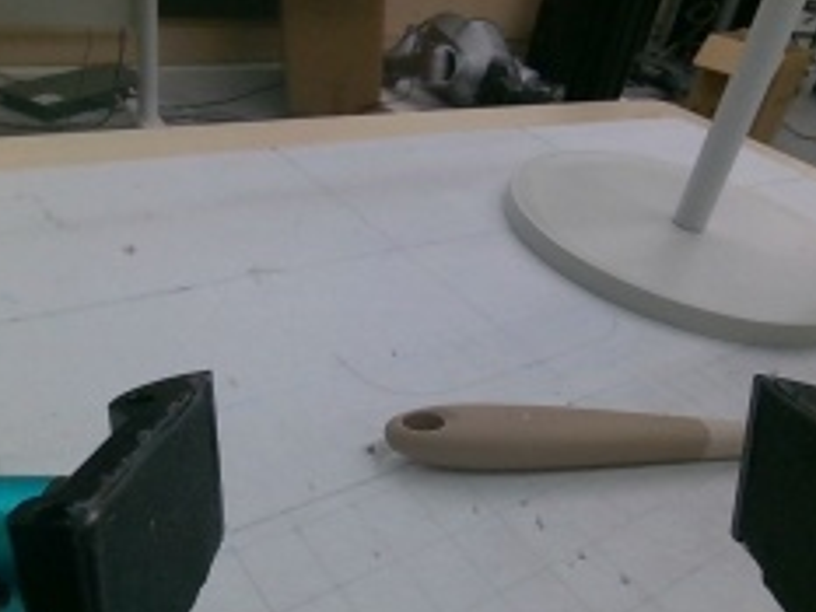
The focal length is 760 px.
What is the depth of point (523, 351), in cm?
31.9
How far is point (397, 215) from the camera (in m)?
0.403
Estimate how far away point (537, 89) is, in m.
2.469
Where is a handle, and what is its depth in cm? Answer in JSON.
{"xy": [446, 435], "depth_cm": 24.4}
